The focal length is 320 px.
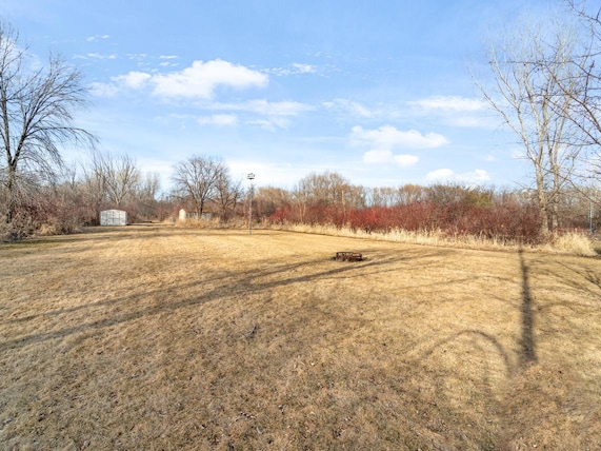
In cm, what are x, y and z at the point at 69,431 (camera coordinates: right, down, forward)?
(-163, 145, 219)

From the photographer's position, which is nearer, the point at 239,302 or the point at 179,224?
the point at 239,302

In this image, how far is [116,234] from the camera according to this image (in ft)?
69.7

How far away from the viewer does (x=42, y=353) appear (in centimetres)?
329

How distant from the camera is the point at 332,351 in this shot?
3.61m

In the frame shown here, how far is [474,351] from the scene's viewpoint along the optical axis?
3746mm

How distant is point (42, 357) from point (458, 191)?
70.6 ft

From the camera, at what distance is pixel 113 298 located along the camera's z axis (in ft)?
17.1

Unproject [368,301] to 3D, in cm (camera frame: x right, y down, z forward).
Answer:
(114, 128, 543)

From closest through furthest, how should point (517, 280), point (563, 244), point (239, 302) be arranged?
1. point (239, 302)
2. point (517, 280)
3. point (563, 244)

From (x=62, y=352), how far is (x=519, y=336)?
536 centimetres

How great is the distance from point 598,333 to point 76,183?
62.5 metres

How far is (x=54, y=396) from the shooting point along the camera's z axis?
8.44ft

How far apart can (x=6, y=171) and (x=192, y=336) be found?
15995 mm

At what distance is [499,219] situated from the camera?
14.9 meters

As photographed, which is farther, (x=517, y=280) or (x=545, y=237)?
(x=545, y=237)

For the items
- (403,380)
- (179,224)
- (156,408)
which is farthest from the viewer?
(179,224)

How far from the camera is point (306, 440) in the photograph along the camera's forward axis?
2220 millimetres

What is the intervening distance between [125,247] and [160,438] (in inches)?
494

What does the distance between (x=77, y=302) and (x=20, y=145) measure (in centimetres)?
1610

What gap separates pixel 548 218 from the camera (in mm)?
14327

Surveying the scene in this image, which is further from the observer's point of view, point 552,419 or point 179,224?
point 179,224

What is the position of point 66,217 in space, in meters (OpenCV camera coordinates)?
(-15.61, -0.52, 20.69)
